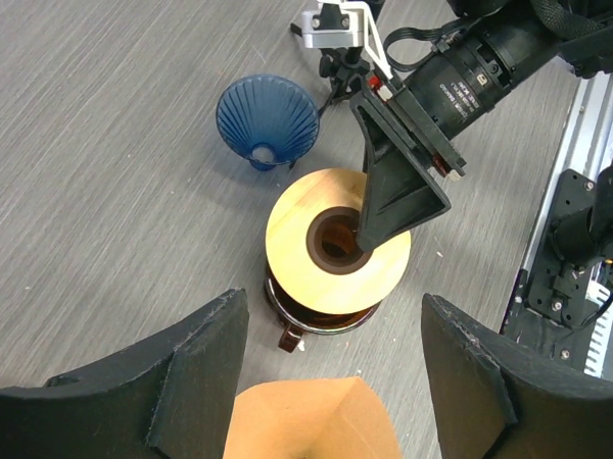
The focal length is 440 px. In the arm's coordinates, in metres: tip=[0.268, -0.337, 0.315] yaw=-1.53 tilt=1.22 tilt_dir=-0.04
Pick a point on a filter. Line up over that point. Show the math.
Filter: at (266, 107)
Where the gripper would land: (271, 365)
Offset right in the image ≈ -0.023 m
Offset up in the image ≈ 0.247 m
Image right, in the arm's axes = (cos(yaw), sin(yaw)) = (cos(-1.53), sin(-1.53)) = (0.041, -0.999)
Image up, in the arm's axes = (-sin(yaw), cos(yaw)) = (0.999, 0.041)
Move = offset right · image right + offset up · image up = -0.023 · (0.041, -0.999) + 0.247 · (0.999, 0.041) = (0.246, 0.033) m
Goal = tip + move = (0.268, -0.337) + (0.246, 0.033) = (0.514, -0.304) m
Length of the move = √(0.246² + 0.033²) = 0.248 m
Lined up already (within 0.02 m)? 0.248 ≥ 0.02, so no
